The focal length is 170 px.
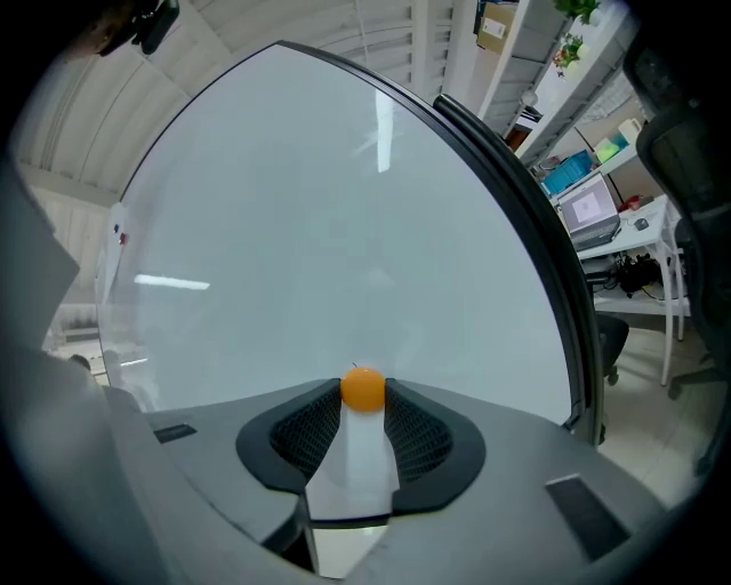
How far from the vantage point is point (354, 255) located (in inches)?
4.61

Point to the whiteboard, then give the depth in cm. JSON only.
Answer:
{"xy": [320, 253], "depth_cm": 12.0}

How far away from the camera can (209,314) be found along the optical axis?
0.131m

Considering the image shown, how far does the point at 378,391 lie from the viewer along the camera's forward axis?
0.345ft

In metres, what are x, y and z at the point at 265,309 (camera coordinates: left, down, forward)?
(0.078, 0.014, 0.123)

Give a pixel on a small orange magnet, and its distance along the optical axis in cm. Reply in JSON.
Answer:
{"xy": [364, 390], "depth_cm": 10.6}

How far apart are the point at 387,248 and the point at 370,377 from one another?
87mm

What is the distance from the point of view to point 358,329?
115mm

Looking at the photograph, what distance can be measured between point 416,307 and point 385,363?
0.142 feet

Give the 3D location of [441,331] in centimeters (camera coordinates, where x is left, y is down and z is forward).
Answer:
(-5.0, 2.7, 10.8)

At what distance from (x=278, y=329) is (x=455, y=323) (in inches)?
5.02

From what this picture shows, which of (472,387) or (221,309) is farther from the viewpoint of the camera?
(221,309)

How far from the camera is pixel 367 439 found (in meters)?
0.109

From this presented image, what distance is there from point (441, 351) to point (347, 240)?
100 mm

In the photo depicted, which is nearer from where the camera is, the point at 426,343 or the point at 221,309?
the point at 426,343

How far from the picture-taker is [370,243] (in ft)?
0.381

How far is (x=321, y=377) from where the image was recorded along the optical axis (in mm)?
116

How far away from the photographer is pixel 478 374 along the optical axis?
10.3 centimetres
